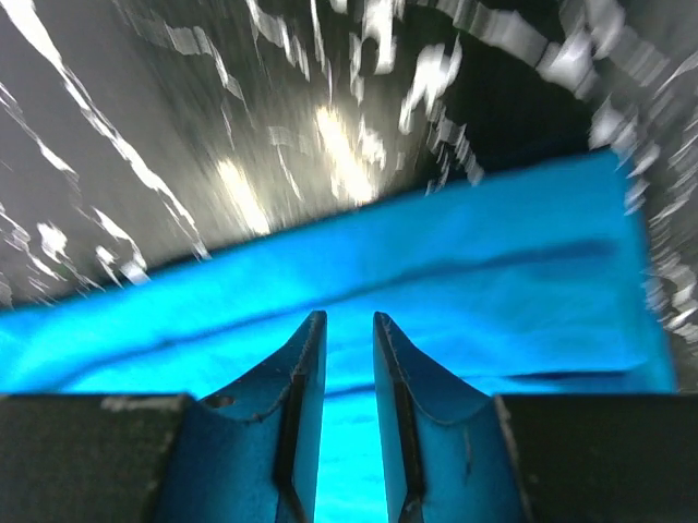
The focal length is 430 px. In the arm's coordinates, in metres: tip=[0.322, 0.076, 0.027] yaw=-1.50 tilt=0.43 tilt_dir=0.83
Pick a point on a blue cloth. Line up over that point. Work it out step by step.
Blue cloth: at (509, 277)
Going straight down, the gripper lands at: (359, 300)
Error right in the image: about 0.050 m
Error up in the image: about 0.021 m
Image right, in the arm's axes = (cos(yaw), sin(yaw)) = (cos(-1.50), sin(-1.50)) = (0.071, -0.997)
Image up, in the arm's axes = (-sin(yaw), cos(yaw)) = (0.997, 0.071)
Move = error right * image right + error up * image up = 0.050 * (0.071, -0.997) + 0.021 * (0.997, 0.071) = (0.024, -0.048) m
Goal = tip + move = (0.322, 0.076) + (0.024, -0.048) = (0.346, 0.028) m
Distance to move = sqrt(0.024^2 + (-0.048)^2) = 0.054 m
Lined up before the move (within 0.02 m)? 0.054 >= 0.02, so no
